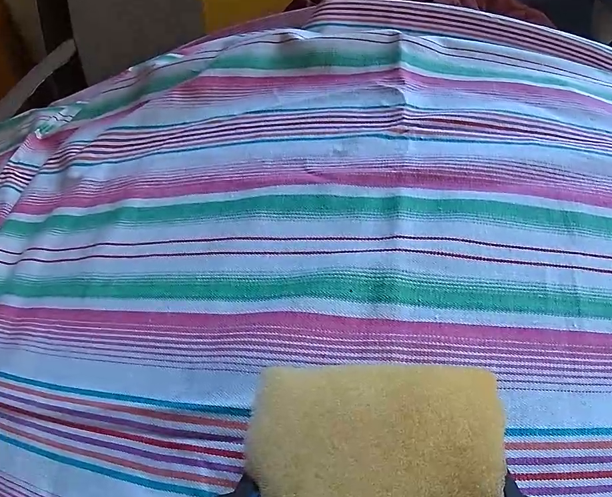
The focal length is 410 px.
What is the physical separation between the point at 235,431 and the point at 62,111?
39.7cm

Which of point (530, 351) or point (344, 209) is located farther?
point (344, 209)

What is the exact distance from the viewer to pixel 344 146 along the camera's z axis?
0.212 metres

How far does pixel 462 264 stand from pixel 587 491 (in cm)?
9.8

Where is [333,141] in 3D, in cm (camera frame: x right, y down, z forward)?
(1.3, -5.8, 21.6)

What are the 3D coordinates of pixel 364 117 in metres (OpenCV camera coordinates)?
(0.031, -0.076, 0.226)

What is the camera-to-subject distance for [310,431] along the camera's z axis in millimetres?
97

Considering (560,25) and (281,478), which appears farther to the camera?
(560,25)

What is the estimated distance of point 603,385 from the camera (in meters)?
0.111

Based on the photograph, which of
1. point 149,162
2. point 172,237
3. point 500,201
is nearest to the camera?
point 500,201

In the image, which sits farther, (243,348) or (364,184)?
(364,184)

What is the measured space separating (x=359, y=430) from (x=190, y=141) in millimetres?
208

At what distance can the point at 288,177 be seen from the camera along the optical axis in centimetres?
20.4

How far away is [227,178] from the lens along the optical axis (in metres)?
0.214

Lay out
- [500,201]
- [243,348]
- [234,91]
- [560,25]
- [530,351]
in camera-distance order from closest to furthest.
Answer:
[530,351]
[243,348]
[500,201]
[234,91]
[560,25]

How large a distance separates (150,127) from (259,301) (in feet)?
0.583

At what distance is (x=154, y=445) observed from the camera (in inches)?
5.16

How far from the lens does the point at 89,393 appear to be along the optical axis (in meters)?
0.150

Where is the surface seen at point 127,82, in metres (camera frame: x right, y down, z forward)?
(-0.160, -0.154, 0.319)

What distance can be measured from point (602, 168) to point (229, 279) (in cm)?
19.7

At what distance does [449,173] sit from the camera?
18.7 cm

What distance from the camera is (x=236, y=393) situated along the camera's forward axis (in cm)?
13.8

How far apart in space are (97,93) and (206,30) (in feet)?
1.551
